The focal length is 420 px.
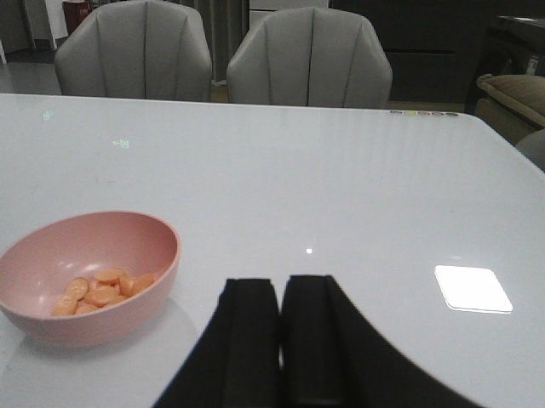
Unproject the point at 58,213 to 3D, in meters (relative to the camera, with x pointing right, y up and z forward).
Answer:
(-0.241, -0.022, 0.482)

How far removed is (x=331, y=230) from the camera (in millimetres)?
462

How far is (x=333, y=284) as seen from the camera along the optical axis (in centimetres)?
11.6

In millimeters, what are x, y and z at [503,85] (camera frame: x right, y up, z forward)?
(777, 362, 1407)

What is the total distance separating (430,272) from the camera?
15.78 inches

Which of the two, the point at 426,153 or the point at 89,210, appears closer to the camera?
the point at 89,210

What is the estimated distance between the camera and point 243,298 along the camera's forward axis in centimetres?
10.9

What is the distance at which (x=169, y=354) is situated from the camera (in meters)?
0.309

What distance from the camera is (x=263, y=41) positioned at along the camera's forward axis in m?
1.230

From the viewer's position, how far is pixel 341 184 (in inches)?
22.13

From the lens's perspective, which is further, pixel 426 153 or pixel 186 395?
pixel 426 153

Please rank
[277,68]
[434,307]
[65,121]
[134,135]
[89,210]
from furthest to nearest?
[277,68]
[65,121]
[134,135]
[89,210]
[434,307]

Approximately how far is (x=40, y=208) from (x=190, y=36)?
2.981ft

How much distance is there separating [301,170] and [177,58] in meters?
0.852

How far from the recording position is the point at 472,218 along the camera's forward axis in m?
0.491

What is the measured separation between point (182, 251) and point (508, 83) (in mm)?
1372

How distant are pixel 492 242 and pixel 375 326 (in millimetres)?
196

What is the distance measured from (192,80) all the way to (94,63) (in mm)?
315

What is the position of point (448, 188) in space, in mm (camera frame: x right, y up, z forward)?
(236, 8, 558)

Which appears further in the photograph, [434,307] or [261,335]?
[434,307]

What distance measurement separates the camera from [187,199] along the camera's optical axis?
518mm

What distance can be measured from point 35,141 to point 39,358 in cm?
47.2

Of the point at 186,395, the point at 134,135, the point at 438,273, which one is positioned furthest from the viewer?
the point at 134,135
